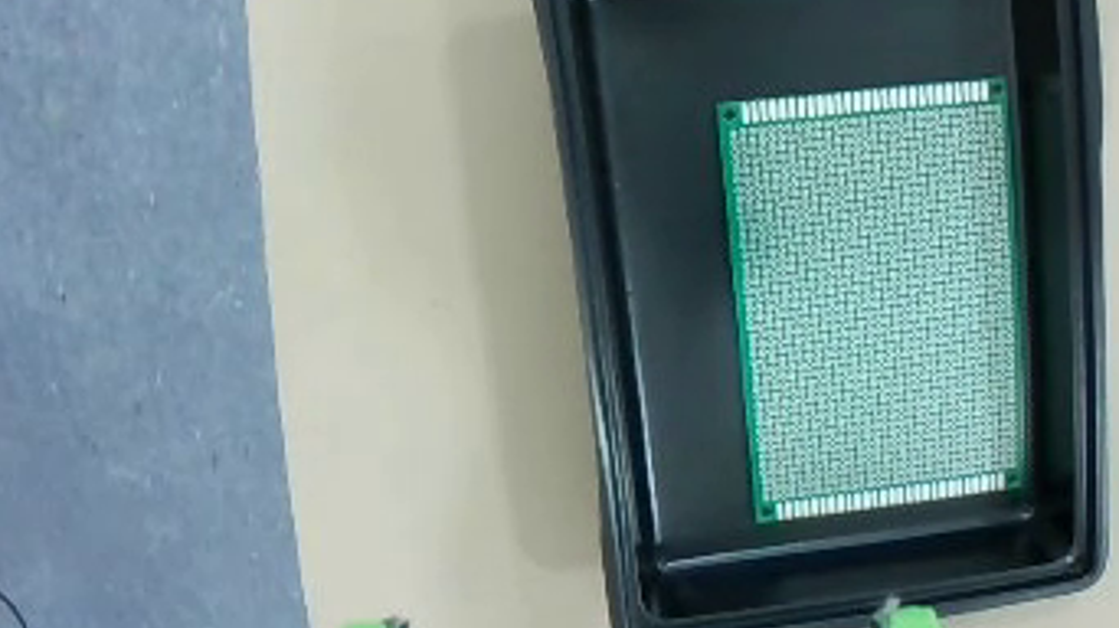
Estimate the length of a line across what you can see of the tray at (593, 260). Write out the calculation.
Real span ≈ 13.4 cm
Edge pixels: (582, 294), (1101, 229)
Span in pixels = √((1101 − 582)² + (294 − 229)²) = 523 px
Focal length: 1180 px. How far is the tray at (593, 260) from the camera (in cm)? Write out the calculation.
Distance = focal length × real span / span in pixels = 1180 × 13.4 / 523 = 30.2 cm
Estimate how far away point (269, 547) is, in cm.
127.3
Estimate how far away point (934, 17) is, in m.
0.300
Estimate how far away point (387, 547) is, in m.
0.335
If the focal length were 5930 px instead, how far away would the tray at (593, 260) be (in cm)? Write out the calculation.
Distance = focal length × real span / span in pixels = 5930 × 13.4 / 523 = 151.9 cm
